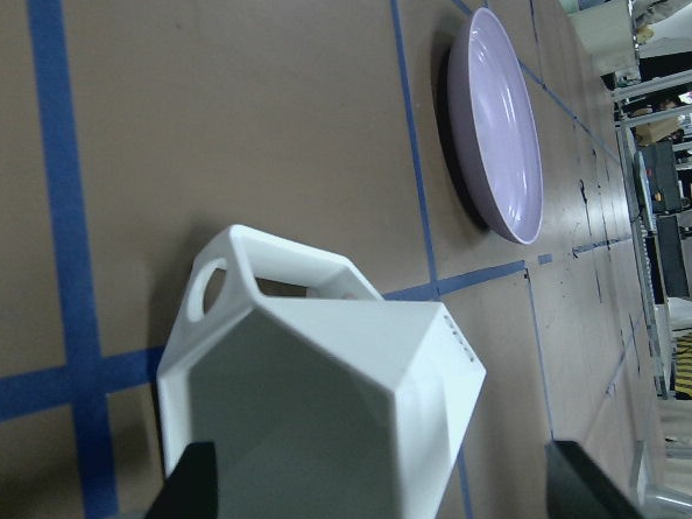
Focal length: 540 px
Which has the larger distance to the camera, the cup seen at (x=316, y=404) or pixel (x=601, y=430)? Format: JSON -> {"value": "pixel (x=601, y=430)"}
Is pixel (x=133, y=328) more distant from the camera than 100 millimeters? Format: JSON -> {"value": true}
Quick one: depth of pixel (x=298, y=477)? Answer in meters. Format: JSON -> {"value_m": 0.137}
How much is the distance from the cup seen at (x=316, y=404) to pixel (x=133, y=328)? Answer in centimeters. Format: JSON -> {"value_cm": 6.1}
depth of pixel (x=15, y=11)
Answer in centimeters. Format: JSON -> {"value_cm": 13.9}
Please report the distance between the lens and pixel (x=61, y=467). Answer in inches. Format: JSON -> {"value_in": 5.3}
